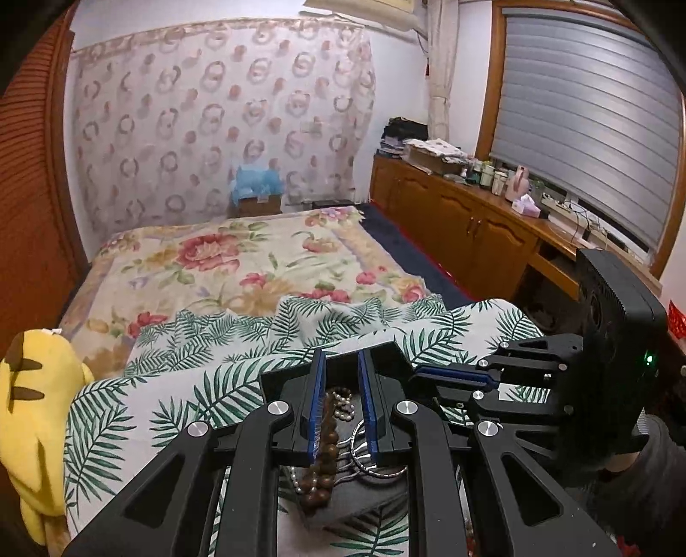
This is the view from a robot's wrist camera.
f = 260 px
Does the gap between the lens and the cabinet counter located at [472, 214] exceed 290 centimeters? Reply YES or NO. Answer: NO.
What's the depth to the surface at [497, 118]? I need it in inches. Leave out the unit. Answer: 53.4
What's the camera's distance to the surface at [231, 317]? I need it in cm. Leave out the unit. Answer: 66.6
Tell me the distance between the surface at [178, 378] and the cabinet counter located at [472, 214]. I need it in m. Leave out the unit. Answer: 1.536
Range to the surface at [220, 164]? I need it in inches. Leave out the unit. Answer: 62.4
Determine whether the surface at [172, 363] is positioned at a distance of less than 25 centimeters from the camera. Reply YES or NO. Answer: NO.
